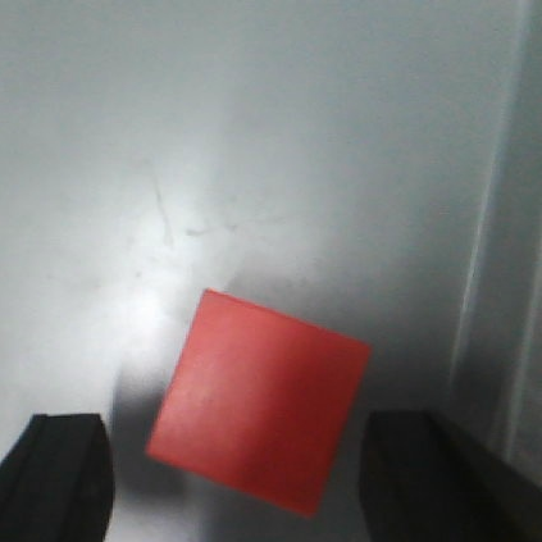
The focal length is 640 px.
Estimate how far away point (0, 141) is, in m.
0.172
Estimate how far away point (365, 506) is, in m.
0.111
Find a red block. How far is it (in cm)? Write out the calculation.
Pixel: (262, 401)
Edge pixels: (227, 486), (289, 316)
Span in pixels = √((289 − 227)² + (486 − 316)²) = 181 px
Actual span ≈ 3.5 cm
Depth = focal length × actual span / span in pixels = 640 × 3.5 / 181 = 12.4 cm
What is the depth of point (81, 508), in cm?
9.4
